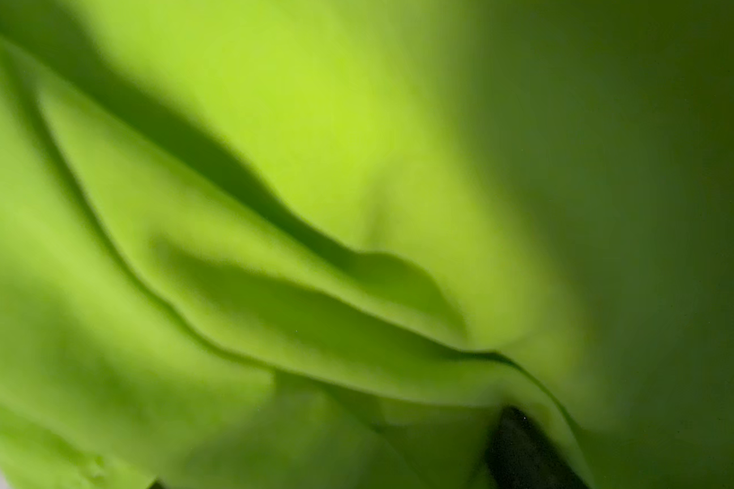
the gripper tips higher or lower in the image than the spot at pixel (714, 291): Lower.
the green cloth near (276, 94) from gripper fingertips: 7.6 centimeters.
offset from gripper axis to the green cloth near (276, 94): 1.4 centimeters left, 7.4 centimeters up.
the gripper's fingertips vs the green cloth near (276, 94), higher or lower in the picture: Lower.
